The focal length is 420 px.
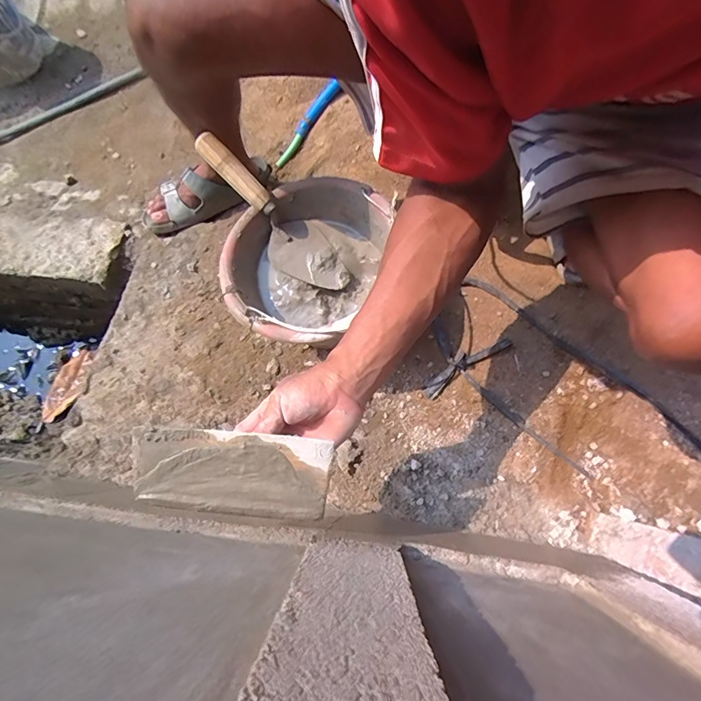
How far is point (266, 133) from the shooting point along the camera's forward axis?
2.767ft

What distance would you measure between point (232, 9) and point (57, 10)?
90.6 cm

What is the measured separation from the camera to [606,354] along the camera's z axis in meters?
0.598

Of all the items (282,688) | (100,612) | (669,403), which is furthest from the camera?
(669,403)

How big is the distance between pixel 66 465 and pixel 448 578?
0.539 m

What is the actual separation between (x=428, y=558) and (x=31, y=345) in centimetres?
115.9

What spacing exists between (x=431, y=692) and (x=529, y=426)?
47.1 centimetres

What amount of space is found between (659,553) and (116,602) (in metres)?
0.617

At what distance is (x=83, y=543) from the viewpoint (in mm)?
385

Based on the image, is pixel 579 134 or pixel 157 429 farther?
pixel 579 134

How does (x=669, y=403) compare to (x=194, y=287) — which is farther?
(x=194, y=287)

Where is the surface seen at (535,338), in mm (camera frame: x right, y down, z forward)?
(272, -18, 620)

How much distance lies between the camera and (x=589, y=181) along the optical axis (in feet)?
1.311

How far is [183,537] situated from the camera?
0.441 m

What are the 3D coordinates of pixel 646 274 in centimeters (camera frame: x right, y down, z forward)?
(23.6, -6.1, 33.6)

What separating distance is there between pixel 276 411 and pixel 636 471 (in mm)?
513

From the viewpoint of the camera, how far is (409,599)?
0.968 ft

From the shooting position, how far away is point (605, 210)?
39.1 centimetres

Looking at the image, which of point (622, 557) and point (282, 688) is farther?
point (622, 557)

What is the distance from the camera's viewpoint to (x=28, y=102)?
0.936 m

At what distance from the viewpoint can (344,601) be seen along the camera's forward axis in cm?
27.9

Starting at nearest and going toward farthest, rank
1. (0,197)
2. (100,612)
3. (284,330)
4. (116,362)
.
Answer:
(100,612), (284,330), (116,362), (0,197)

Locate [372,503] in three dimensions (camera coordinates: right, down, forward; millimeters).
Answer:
(30, 215, 590)
